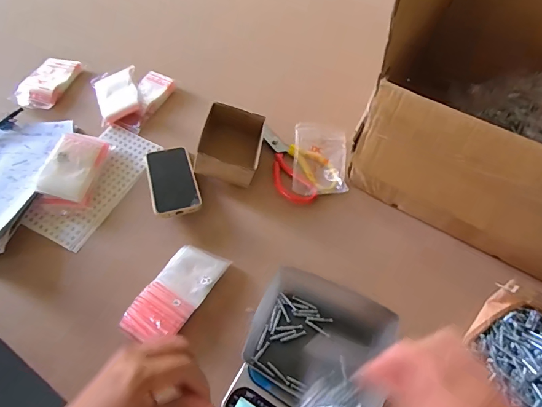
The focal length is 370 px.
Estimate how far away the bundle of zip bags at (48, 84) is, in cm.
79.1
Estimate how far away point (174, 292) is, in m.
0.519
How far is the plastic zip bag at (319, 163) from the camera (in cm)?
66.8
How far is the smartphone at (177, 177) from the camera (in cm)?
63.9
